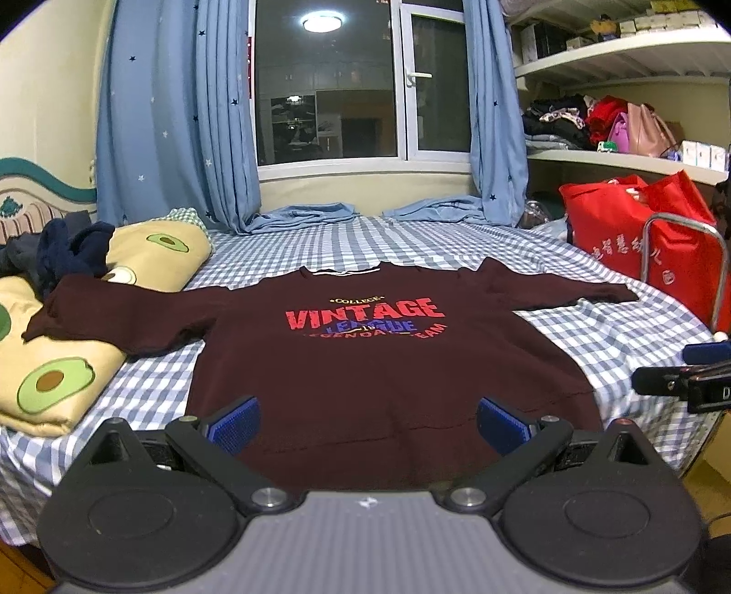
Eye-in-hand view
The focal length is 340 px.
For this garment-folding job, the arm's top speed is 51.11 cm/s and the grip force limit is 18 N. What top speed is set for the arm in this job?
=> 51.11 cm/s
In this photo, does the surface at x=368, y=201 lie less than 700 millimetres from the point the shot was taken from? Reply YES or NO.
=> NO
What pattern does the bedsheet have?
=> Checked
What's the distance from my viewpoint to the dark maroon sweater near x=366, y=366? Reply in plain English.
=> About 438 millimetres.
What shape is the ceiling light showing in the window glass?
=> It looks like a rounded oval.
Which of the blue-and-white checked bed near x=594, y=338 and the red bag near x=649, y=237 is the camera farther from? Reply in plain English.
=> The red bag, it's more distant.
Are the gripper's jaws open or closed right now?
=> The gripper is open, with its two jaws spread well apart.
